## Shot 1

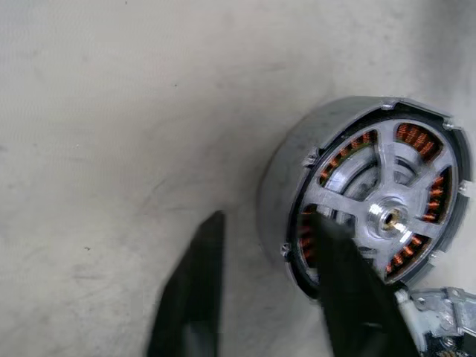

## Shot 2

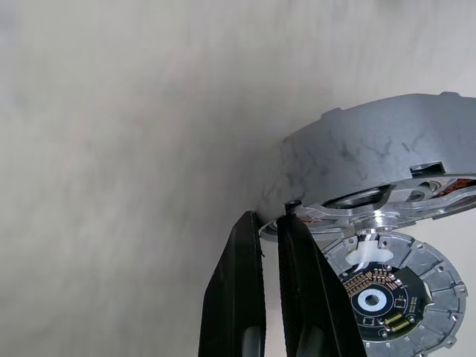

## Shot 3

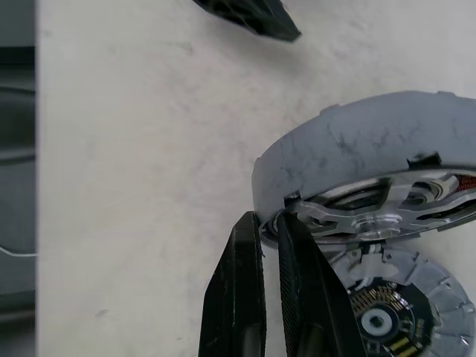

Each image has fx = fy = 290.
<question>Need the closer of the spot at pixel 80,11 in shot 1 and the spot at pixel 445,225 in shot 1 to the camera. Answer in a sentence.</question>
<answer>For the spot at pixel 80,11 in shot 1 versus the spot at pixel 445,225 in shot 1, closer to the camera is the spot at pixel 80,11 in shot 1.</answer>
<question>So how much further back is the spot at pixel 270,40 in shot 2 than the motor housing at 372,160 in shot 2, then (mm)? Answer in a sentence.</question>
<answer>The depth of the spot at pixel 270,40 in shot 2 exceeds that of the motor housing at 372,160 in shot 2 by 88 millimetres.</answer>
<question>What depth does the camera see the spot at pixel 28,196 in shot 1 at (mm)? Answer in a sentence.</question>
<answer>The distance between the lens and the spot at pixel 28,196 in shot 1 is 91 millimetres.</answer>
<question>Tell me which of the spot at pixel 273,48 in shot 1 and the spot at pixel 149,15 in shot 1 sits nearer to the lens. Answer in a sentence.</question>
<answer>The spot at pixel 273,48 in shot 1 and the spot at pixel 149,15 in shot 1 differ in depth, and the closer of them is the spot at pixel 149,15 in shot 1.</answer>
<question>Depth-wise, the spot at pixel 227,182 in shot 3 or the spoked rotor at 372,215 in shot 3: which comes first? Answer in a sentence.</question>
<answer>Between the spoked rotor at 372,215 in shot 3 and the spot at pixel 227,182 in shot 3, the nearer to the camera turns out to be the spoked rotor at 372,215 in shot 3.</answer>
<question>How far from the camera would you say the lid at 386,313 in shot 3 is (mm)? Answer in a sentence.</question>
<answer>Measured from the camera, the lid at 386,313 in shot 3 is 141 millimetres away.</answer>
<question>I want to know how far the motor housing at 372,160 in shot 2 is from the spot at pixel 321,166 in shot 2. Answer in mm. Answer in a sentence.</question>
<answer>The Euclidean distance from the motor housing at 372,160 in shot 2 to the spot at pixel 321,166 in shot 2 measures 12 millimetres.</answer>
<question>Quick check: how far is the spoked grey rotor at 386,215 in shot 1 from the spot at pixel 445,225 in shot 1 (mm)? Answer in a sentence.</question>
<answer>A straight line from the spoked grey rotor at 386,215 in shot 1 to the spot at pixel 445,225 in shot 1 would be 39 millimetres long.</answer>
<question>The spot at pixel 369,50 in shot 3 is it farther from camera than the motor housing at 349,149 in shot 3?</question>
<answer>Yes.</answer>
